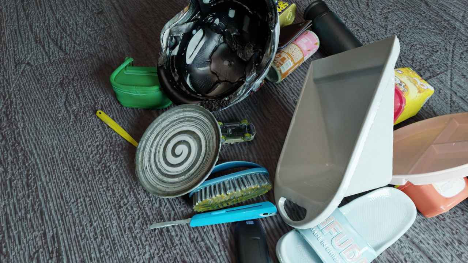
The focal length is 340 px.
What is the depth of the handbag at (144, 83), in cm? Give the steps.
Opposite edges: (110, 76), (171, 103)
Real span across the view ≈ 14.6 cm
Apparent span = √((171 − 110)² + (103 − 76)²) = 67 px
Distance from the camera = focal length × real span / apparent span = 340 × 14.6 / 67 = 74.1 cm
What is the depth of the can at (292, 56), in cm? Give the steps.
Opposite edges: (265, 78), (316, 35)
Real span across the view ≈ 15.1 cm
Apparent span = √((316 − 265)² + (78 − 35)²) = 67 px
Distance from the camera = focal length × real span / apparent span = 340 × 15.1 / 67 = 76.6 cm
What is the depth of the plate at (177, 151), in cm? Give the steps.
Opposite edges: (177, 105), (177, 197)
Real span across the view ≈ 16.4 cm
Apparent span = 197 − 105 = 92 px
Distance from the camera = focal length × real span / apparent span = 340 × 16.4 / 92 = 60.6 cm
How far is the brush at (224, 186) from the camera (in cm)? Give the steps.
Opposite edges: (189, 196), (267, 170)
Real span across the view ≈ 14.3 cm
Apparent span = √((267 − 189)² + (196 − 170)²) = 82 px
Distance from the camera = focal length × real span / apparent span = 340 × 14.3 / 82 = 59.3 cm
